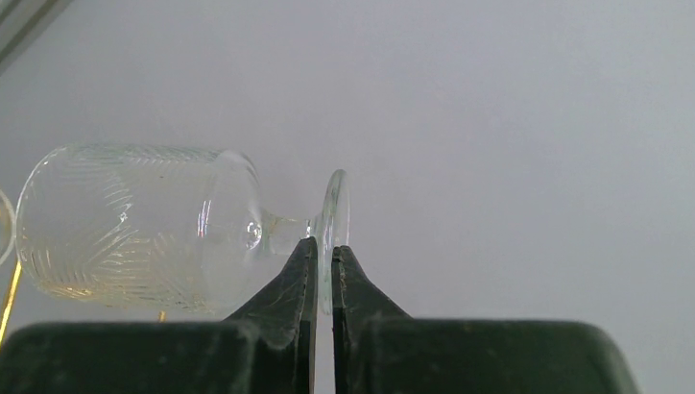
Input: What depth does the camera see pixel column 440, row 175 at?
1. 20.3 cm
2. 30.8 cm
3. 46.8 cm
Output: 2
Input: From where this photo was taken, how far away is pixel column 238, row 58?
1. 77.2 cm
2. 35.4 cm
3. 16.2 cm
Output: 2
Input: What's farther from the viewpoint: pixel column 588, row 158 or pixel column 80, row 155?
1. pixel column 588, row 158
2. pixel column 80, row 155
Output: 1
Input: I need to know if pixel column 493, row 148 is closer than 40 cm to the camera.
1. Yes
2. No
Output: 1
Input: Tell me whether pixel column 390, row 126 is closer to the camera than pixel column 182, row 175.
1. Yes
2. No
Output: 2
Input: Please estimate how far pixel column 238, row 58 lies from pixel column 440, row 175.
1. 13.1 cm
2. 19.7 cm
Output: 2
